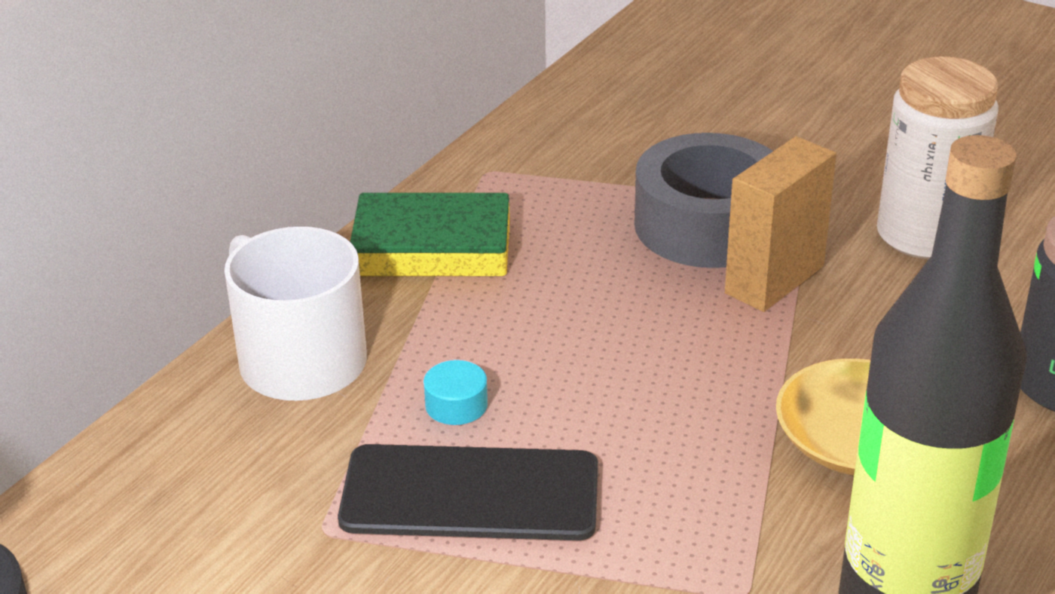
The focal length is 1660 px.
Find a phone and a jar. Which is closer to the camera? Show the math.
Phone: pixel (470, 492), depth: about 101.7 cm
Jar: pixel (924, 143), depth: about 116.6 cm
Compare the depths: 101.7 < 116.6
Closer: phone
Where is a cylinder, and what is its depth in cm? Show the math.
Position in the image: (455, 392)
Endpoints: (455, 360), (455, 424)
Size in pixels = 424 - 360 = 64 px
True size: about 4.4 cm
Distance from the camera = focal length * true size / size in pixels = 1660 * 4.4 / 64 = 114.1 cm
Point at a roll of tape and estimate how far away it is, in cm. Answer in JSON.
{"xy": [695, 175], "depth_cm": 128.1}
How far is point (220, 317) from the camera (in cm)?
155.3
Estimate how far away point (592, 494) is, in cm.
101.4
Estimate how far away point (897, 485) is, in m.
0.859
